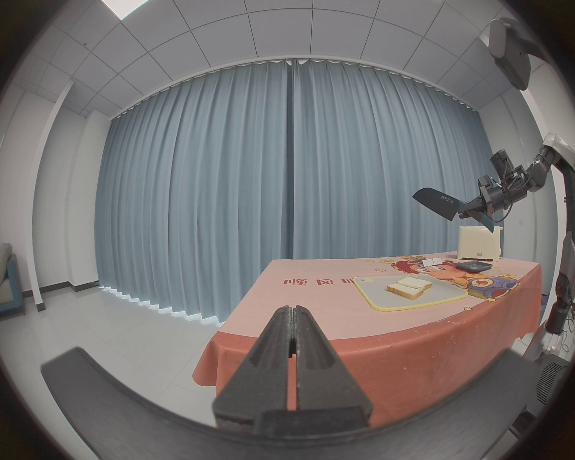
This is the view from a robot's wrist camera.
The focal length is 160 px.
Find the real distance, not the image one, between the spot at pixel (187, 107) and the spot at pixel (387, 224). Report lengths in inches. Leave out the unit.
94.9
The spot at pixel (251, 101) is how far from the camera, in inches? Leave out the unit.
49.6
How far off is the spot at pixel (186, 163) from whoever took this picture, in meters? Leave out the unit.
1.283
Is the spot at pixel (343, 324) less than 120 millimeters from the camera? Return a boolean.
false
